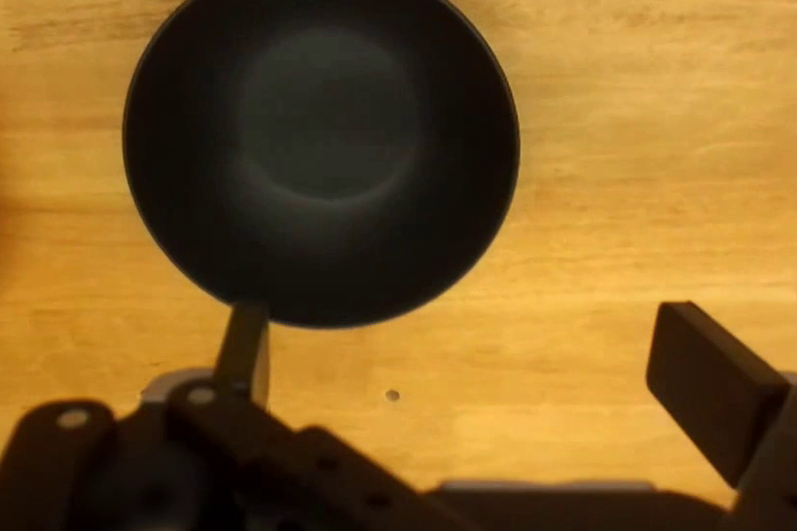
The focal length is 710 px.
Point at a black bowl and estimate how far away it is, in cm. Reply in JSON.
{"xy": [320, 117], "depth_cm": 36.0}
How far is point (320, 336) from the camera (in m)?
0.440
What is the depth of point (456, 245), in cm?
33.4
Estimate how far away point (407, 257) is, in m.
0.352
